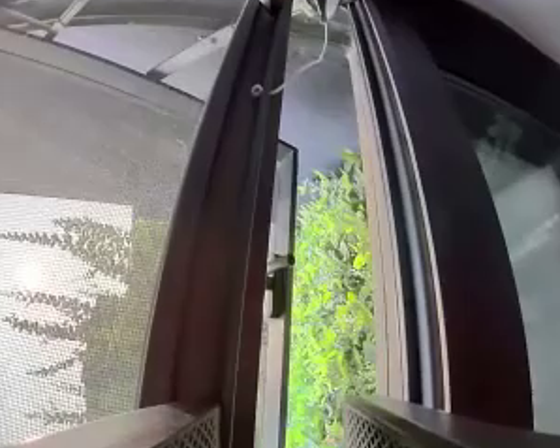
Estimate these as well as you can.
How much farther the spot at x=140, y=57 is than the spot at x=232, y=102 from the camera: 0.340 m.
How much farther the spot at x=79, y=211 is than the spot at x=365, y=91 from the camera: 0.129 m.
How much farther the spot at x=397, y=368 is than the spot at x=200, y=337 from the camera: 0.046 m.
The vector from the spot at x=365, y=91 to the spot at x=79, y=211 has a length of 0.433 m.
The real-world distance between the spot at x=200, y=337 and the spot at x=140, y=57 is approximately 0.586 m.
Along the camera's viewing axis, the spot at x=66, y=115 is 0.450 m out.
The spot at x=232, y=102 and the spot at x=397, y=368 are 0.180 m apart.
